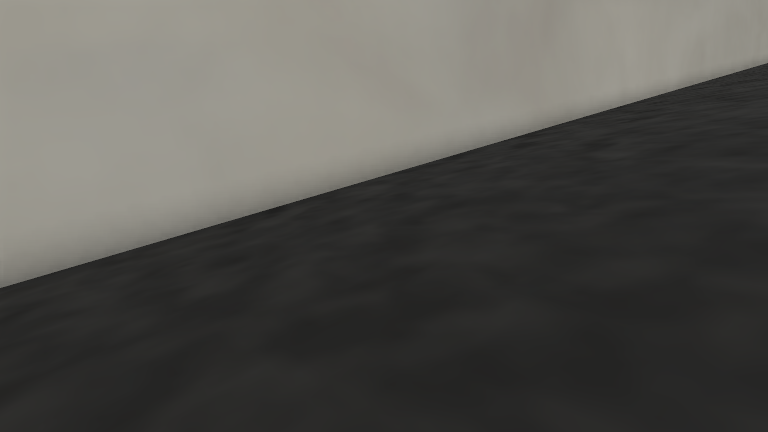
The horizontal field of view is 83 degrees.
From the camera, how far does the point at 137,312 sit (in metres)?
0.248

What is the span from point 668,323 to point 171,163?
0.448 m

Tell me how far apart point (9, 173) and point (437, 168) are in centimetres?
44.9

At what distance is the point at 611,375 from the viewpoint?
12.3 cm

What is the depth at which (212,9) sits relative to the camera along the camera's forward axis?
0.463 meters

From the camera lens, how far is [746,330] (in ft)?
0.430

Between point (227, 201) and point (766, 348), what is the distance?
46.5 centimetres

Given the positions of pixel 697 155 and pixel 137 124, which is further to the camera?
pixel 137 124

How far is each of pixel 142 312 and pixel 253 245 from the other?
116mm

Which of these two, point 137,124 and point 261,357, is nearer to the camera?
point 261,357

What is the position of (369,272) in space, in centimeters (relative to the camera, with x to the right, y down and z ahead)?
(-0.8, 3.1, 24.1)

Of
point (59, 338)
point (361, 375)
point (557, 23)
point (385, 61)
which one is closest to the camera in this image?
point (361, 375)

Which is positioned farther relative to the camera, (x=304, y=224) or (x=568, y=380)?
(x=304, y=224)

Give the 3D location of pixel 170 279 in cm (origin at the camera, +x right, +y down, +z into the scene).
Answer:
(-14.9, 4.4, 30.2)

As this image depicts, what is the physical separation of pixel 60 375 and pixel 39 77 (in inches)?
12.44

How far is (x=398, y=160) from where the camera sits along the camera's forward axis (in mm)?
632

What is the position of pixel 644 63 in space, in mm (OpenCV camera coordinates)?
(655, -384, 1091)

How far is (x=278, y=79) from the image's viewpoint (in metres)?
0.513

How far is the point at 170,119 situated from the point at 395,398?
416 mm

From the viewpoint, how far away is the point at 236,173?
1.610 feet

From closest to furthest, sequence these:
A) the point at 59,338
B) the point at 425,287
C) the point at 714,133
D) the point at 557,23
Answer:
the point at 425,287, the point at 59,338, the point at 714,133, the point at 557,23

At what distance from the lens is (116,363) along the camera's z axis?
18.9 cm

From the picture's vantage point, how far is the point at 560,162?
0.460m
